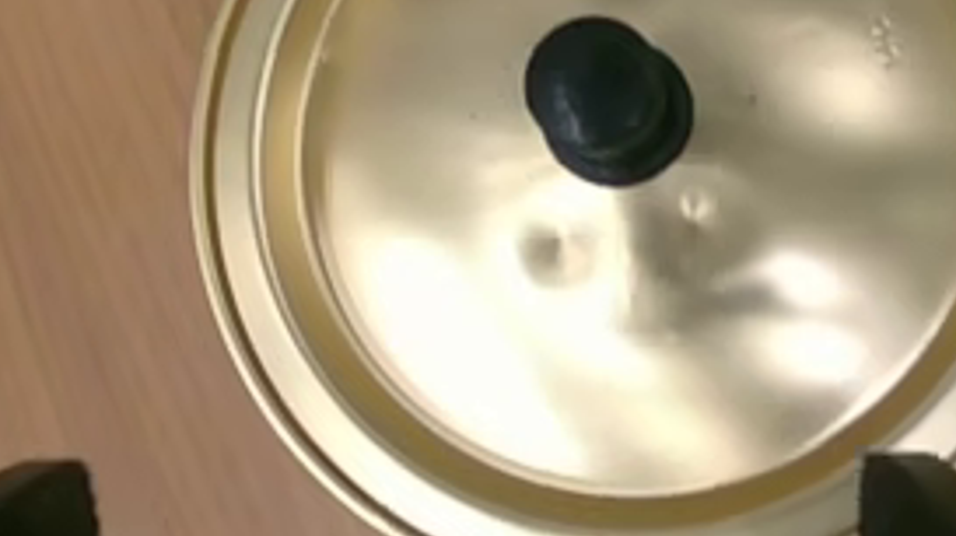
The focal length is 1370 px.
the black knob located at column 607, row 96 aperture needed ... 3 centimeters.
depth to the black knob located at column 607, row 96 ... 23 centimeters.
